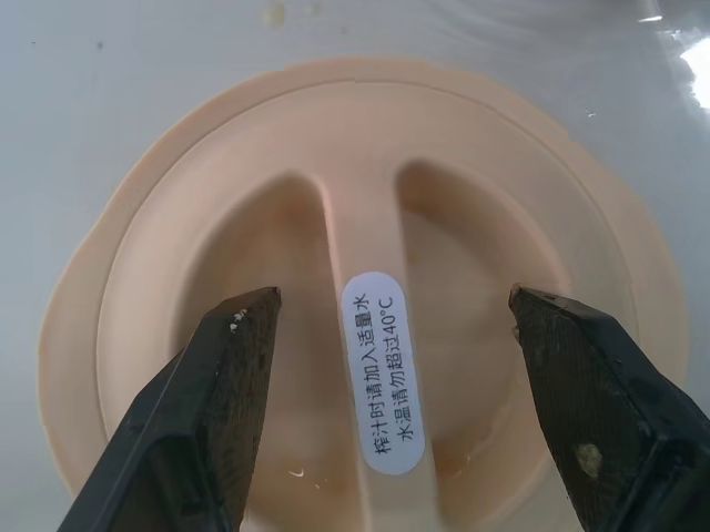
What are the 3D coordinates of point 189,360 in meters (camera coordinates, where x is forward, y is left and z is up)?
(0.069, 0.026, -0.015)

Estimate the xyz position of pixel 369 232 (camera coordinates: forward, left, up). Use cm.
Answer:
(9.2, -0.4, 0.7)

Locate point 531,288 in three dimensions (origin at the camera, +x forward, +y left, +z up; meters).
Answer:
(0.103, -0.043, -0.005)

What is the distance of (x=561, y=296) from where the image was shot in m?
0.098

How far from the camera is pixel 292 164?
9.7 centimetres

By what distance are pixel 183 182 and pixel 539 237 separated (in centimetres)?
8.2

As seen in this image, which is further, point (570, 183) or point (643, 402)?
point (570, 183)

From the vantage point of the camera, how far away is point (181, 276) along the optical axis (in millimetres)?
91

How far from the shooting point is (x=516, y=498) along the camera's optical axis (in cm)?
9.2

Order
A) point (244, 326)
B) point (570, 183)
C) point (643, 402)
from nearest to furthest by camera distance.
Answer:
1. point (643, 402)
2. point (244, 326)
3. point (570, 183)

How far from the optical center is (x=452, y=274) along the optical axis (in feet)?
0.373

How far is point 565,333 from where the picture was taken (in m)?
0.081

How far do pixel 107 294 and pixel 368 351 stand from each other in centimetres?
5.7

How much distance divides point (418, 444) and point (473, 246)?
52mm

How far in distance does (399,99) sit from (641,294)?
0.075 metres

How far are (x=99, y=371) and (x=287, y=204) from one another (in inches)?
2.12

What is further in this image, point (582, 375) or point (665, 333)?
point (665, 333)

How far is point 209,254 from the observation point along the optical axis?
0.094 meters

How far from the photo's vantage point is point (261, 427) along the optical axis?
0.298ft

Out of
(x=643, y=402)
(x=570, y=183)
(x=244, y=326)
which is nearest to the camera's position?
(x=643, y=402)

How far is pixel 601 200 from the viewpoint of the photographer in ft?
0.351

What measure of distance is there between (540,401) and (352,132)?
0.072 metres

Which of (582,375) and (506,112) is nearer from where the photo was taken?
(582,375)
